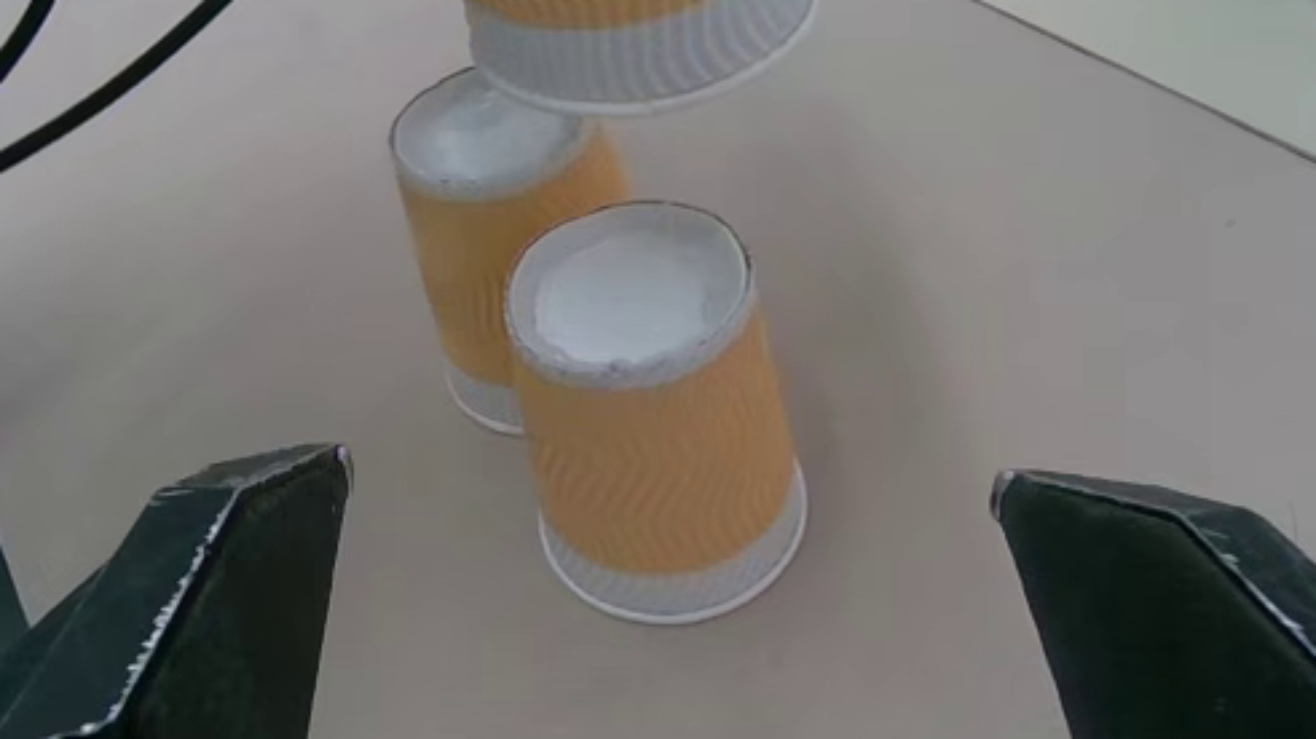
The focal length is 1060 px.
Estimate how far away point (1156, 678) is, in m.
0.077
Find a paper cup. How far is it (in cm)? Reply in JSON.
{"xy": [674, 496], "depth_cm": 23.0}
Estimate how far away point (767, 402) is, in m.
0.236
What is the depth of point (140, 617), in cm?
6.3
